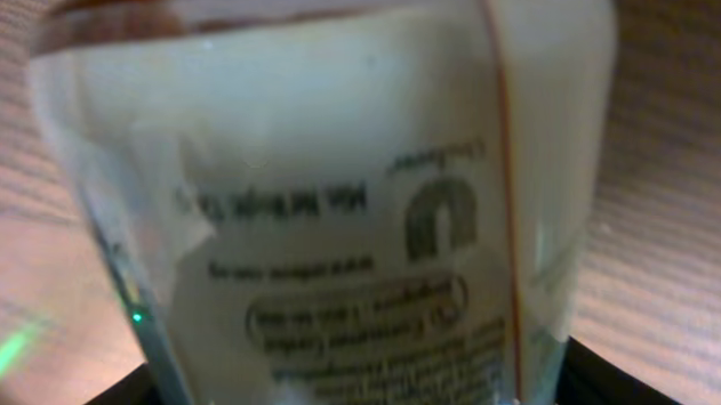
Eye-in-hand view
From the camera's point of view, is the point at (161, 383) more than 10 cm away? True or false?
false
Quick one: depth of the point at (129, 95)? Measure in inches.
3.0 in
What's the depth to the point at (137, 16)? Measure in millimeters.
80 mm
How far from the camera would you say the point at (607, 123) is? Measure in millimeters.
83 mm
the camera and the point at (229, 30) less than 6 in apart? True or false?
true
